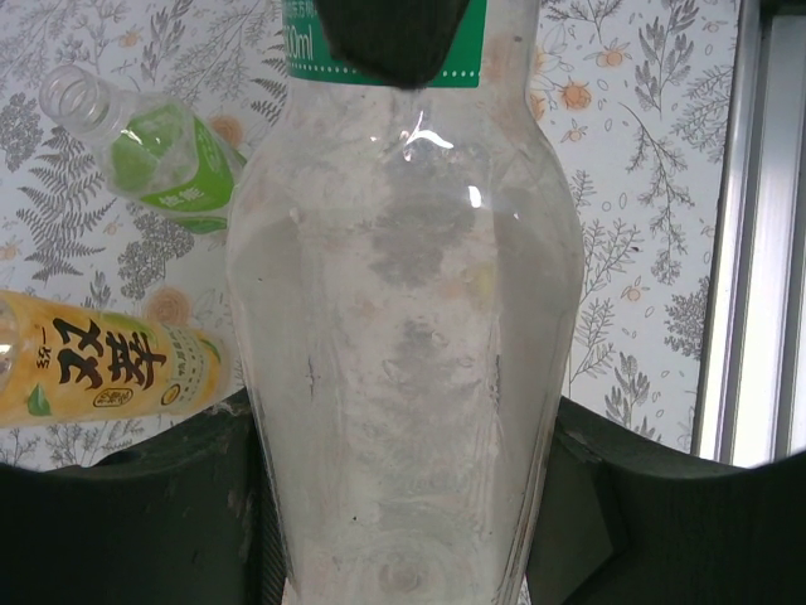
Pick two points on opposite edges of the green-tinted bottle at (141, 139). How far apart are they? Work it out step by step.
Actual size: about 6.1 cm
Endpoints: (116, 192), (163, 95)
Size in the image = sqrt((163 - 116)^2 + (192 - 95)^2) = 108 px
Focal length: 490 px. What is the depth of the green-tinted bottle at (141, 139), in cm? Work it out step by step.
Distance from the camera = focal length * actual size / size in the image = 490 * 6.1 / 108 = 27.7 cm
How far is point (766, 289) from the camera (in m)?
0.306
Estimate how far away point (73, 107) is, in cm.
23.3
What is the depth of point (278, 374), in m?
0.082
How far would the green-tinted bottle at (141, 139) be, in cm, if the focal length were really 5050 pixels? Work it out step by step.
Distance from the camera = focal length * actual size / size in the image = 5050 * 6.1 / 108 = 285.2 cm
